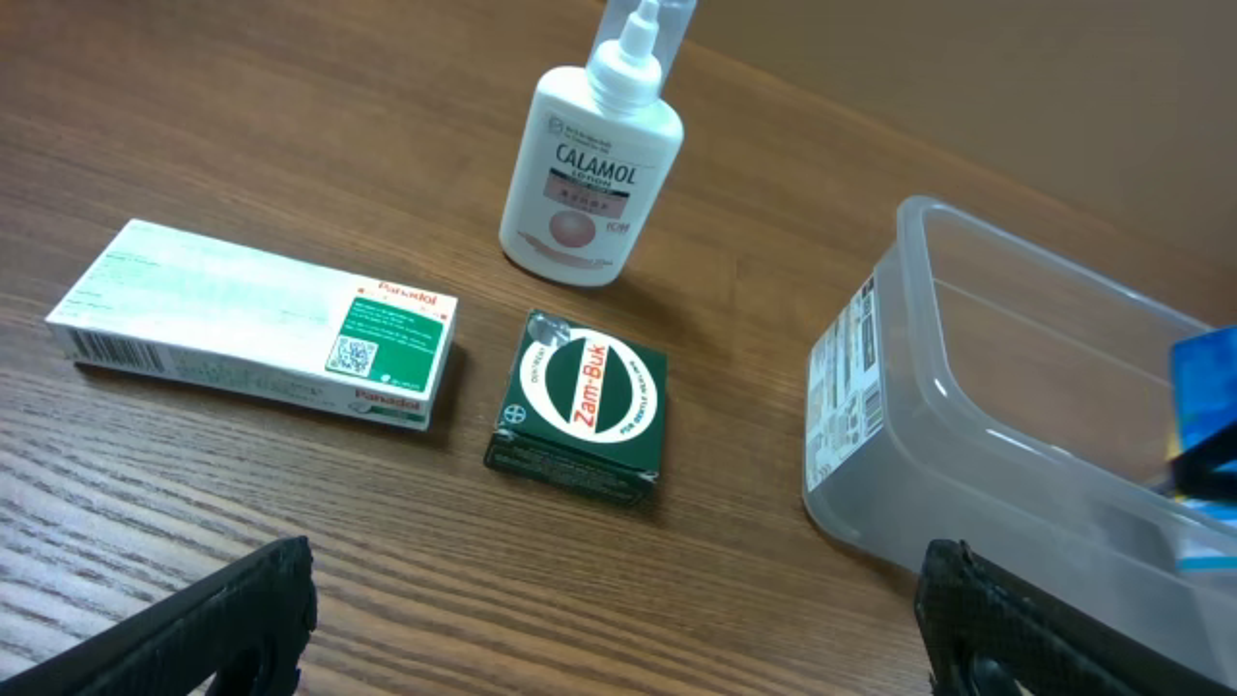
which is deeper the small green Zam-Buk box or the container near (x=990, y=435) The small green Zam-Buk box.
What does the small green Zam-Buk box measure across? 6.0 centimetres.
